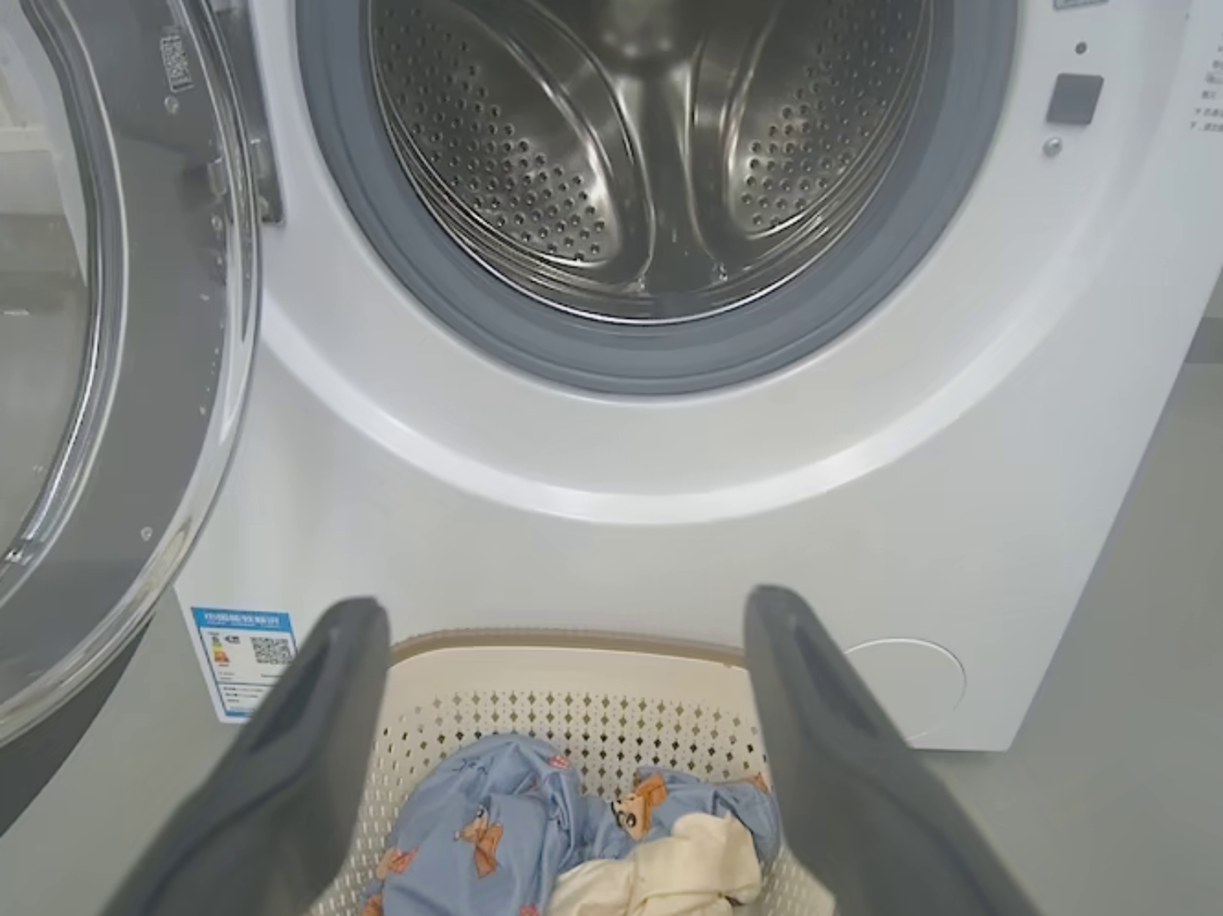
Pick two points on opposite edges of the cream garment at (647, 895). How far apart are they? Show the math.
Actual size ≈ 11.3 cm
Opposite edges: (553, 895), (755, 895)
Apparent size = 755 - 553 = 202 px
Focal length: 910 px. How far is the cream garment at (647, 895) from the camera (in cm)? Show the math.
Distance from the camera = focal length · actual size / apparent size = 910 · 11.3 / 202 = 50.9 cm
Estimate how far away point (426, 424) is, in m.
0.52
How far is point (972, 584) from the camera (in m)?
0.55
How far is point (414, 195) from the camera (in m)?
0.46
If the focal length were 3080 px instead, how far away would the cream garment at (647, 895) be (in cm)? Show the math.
Distance from the camera = focal length · actual size / apparent size = 3080 · 11.3 / 202 = 172.3 cm
